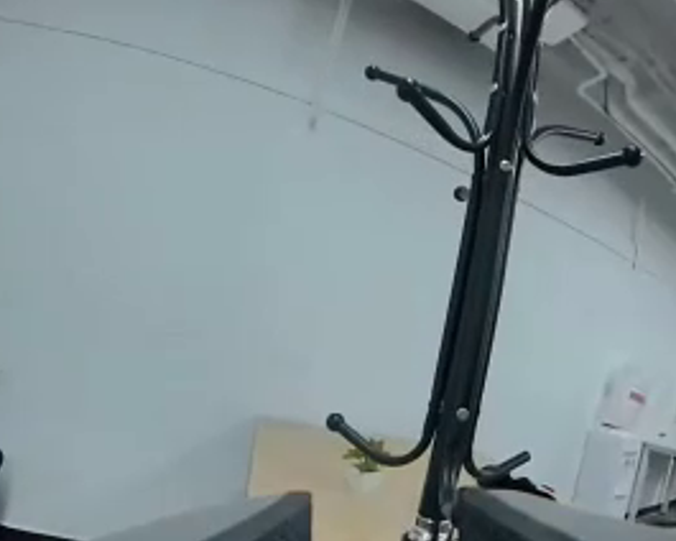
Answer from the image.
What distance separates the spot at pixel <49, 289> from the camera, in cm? 127cm
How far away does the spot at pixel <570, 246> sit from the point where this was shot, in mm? 2182mm
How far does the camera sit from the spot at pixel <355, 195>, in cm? 171cm
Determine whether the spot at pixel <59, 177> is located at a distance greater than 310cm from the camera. no
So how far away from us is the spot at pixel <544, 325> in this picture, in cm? 205cm
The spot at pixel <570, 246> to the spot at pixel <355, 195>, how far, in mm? 1467mm
